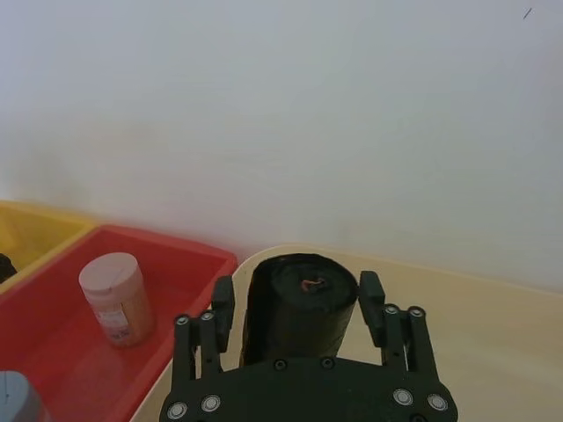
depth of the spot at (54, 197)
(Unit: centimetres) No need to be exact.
The spot at (54, 197) sits about 45 centimetres away.

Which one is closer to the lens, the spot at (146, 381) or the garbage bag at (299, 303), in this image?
The garbage bag at (299, 303).

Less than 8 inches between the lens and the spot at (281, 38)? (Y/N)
N

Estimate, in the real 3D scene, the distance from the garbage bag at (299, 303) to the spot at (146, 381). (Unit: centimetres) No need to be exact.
15 centimetres or so.

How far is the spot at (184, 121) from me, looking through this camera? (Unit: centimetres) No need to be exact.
Estimated at 33 centimetres.

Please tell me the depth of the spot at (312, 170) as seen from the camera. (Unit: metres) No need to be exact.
Roughly 0.31 metres from the viewpoint.

